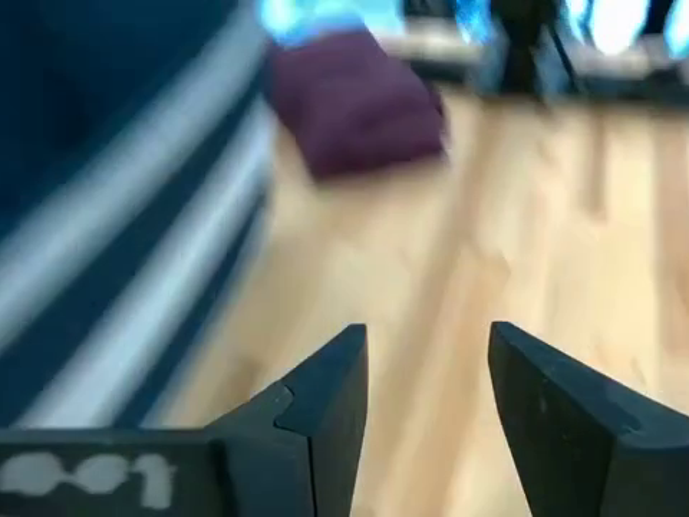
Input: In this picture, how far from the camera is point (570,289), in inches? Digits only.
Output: 16.8
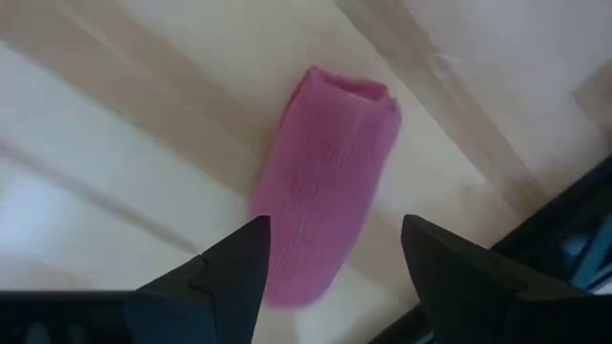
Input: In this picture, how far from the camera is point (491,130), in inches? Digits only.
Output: 6.4
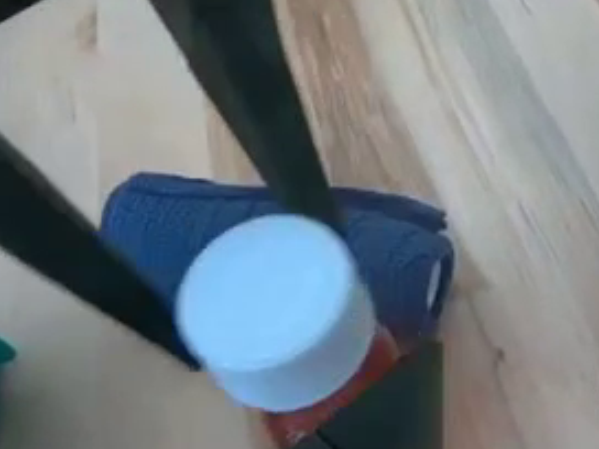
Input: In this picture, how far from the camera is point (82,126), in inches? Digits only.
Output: 12.8
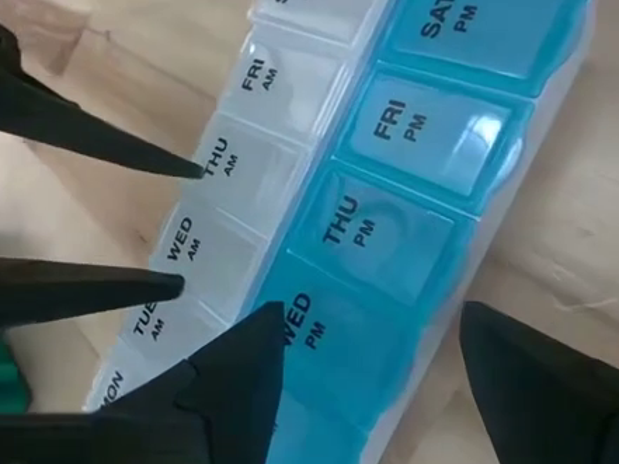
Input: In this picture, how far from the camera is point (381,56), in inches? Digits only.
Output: 4.8
